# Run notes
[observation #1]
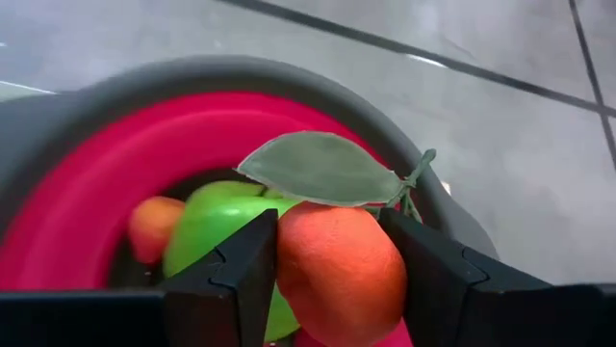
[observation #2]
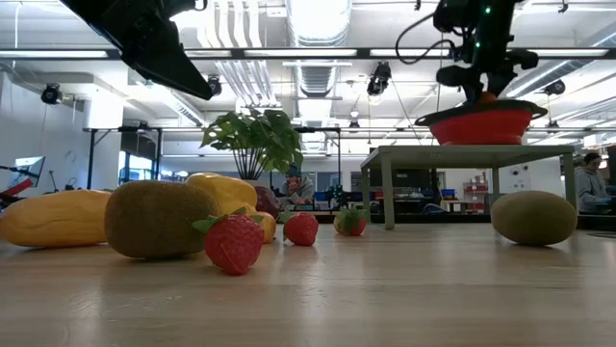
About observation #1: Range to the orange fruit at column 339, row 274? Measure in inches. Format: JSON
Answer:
{"answer_in": 3}
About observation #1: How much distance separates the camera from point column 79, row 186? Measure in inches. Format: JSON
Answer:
{"answer_in": 5}
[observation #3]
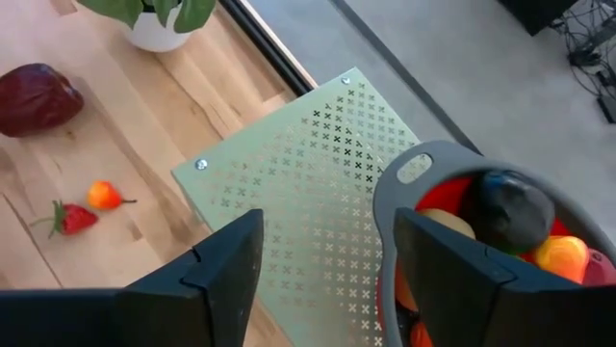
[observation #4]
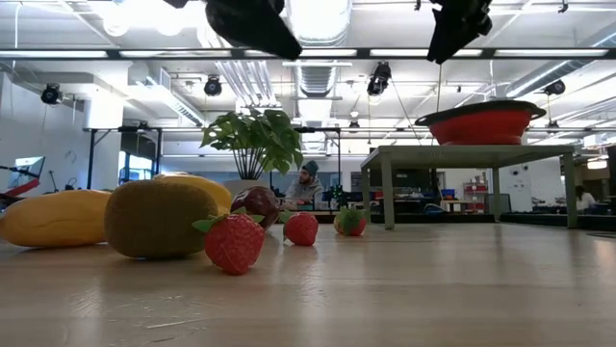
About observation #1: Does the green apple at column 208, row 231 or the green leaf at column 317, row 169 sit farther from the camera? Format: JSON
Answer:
{"answer": "green apple"}
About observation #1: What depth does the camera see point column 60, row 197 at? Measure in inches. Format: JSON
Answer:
{"answer_in": 5}
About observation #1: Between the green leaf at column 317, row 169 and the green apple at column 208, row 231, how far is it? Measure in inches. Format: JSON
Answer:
{"answer_in": 2}
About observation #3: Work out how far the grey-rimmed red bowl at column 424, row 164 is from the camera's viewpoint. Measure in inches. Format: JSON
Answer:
{"answer_in": 9}
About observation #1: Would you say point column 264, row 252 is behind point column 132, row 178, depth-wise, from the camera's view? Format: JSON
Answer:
{"answer": false}
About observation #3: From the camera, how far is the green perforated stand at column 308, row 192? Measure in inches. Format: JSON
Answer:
{"answer_in": 11}
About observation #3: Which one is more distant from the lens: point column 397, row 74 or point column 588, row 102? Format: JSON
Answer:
{"answer": "point column 588, row 102"}
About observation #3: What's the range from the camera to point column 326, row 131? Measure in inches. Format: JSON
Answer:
{"answer_in": 12}
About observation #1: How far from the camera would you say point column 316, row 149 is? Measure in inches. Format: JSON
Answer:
{"answer_in": 4}
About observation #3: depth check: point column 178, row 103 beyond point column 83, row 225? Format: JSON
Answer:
{"answer": true}
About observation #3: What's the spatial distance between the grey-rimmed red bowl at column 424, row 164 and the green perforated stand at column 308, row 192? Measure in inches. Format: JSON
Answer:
{"answer_in": 4}
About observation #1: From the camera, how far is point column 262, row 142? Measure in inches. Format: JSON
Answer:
{"answer_in": 7}
